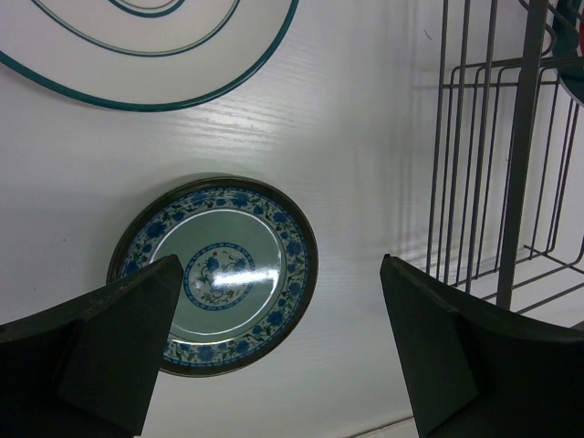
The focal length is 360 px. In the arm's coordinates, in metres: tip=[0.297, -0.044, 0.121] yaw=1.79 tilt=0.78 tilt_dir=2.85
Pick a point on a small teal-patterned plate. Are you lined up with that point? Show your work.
Small teal-patterned plate: pixel (242, 241)
Spot straight below the gripper: (213, 216)
Error right in the picture ≈ 0.021 m
Error up in the picture ≈ -0.021 m
Picture right, in the arm's axes = (cos(yaw), sin(yaw)) = (cos(1.79), sin(1.79)) = (-0.217, 0.976)
Picture up, in the arm's axes = (-sin(yaw), cos(yaw)) = (-0.976, -0.217)
Move = error right * picture right + error up * picture up = 0.021 * (-0.217, 0.976) + (-0.021) * (-0.976, -0.217) = (0.016, 0.025) m
Target = tip + move = (0.297, -0.044) + (0.016, 0.025) = (0.313, -0.019) m
Length of the move = sqrt(0.016^2 + 0.025^2) = 0.030 m
Lined up (within 0.02 m)? 0.030 >= 0.02, so no
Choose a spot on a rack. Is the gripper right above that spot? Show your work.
Rack: pixel (461, 262)
Spot straight below the gripper: (213, 216)
Error right in the picture ≈ 0.265 m
Error up in the picture ≈ -0.077 m
Picture right, in the arm's axes = (cos(yaw), sin(yaw)) = (cos(1.79), sin(1.79)) = (-0.217, 0.976)
Picture up, in the arm's axes = (-sin(yaw), cos(yaw)) = (-0.976, -0.217)
Move = error right * picture right + error up * picture up = 0.265 * (-0.217, 0.976) + (-0.077) * (-0.976, -0.217) = (0.018, 0.275) m
Target = tip + move = (0.297, -0.044) + (0.018, 0.275) = (0.315, 0.231) m
Length of the move = sqrt(0.018^2 + 0.275^2) = 0.276 m
Lined up (within 0.02 m)? 0.276 >= 0.02, so no
